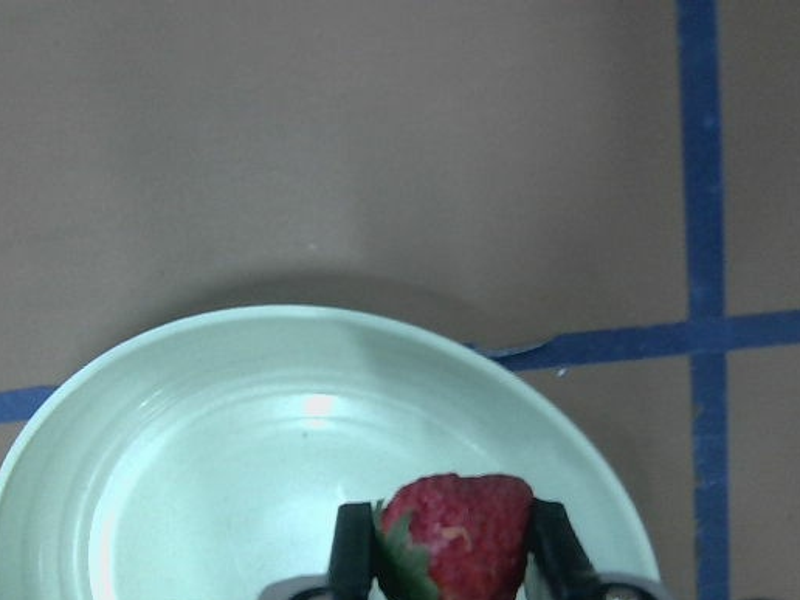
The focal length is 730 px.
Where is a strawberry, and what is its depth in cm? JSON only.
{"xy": [451, 535], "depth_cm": 13.8}
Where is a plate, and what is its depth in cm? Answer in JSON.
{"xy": [182, 476], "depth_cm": 22.0}
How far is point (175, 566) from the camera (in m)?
0.229
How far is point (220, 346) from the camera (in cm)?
19.5
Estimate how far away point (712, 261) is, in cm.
19.4
